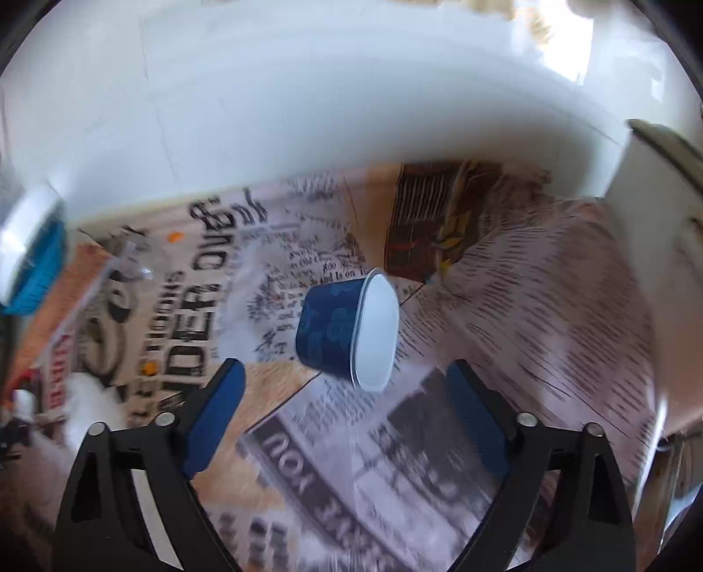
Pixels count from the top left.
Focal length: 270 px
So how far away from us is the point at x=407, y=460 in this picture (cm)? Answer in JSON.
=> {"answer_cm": 14.1}
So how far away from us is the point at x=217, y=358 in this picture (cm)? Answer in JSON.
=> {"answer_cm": 18.1}
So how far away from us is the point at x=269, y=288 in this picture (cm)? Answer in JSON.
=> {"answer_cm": 22.1}
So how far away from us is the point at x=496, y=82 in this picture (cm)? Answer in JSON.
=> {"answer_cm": 16.0}
